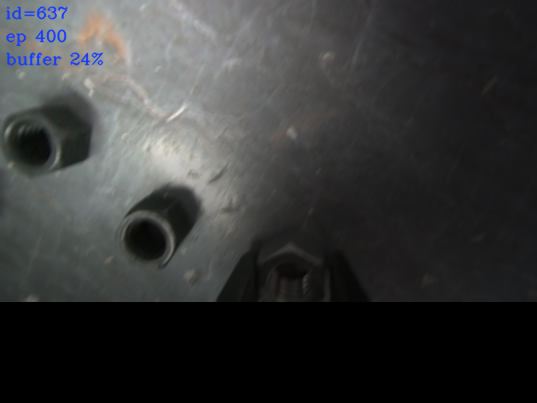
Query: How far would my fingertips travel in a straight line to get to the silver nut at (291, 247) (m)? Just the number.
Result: 0.014
